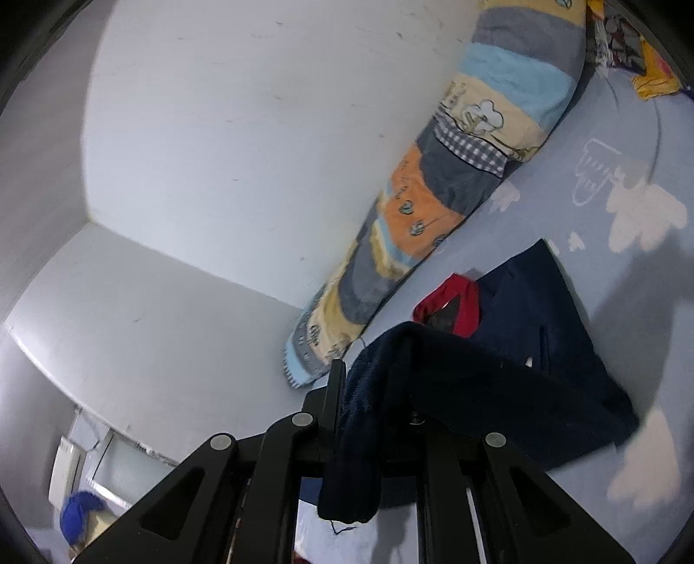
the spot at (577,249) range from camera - 25.0 centimeters.
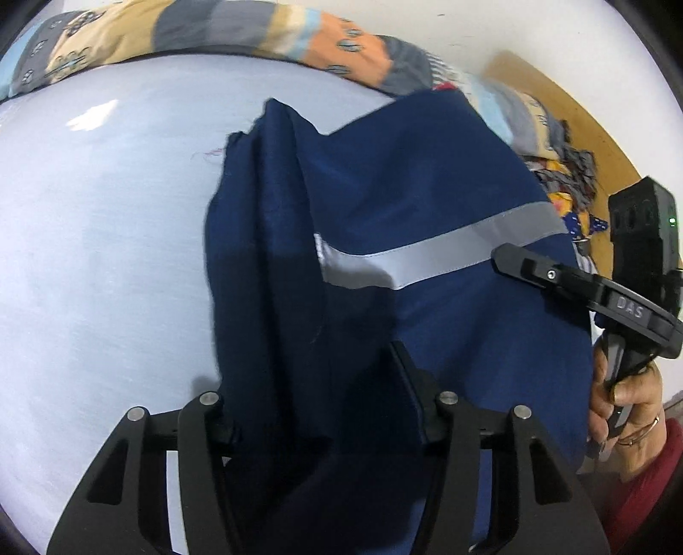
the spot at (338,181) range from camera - 15.1 centimeters.
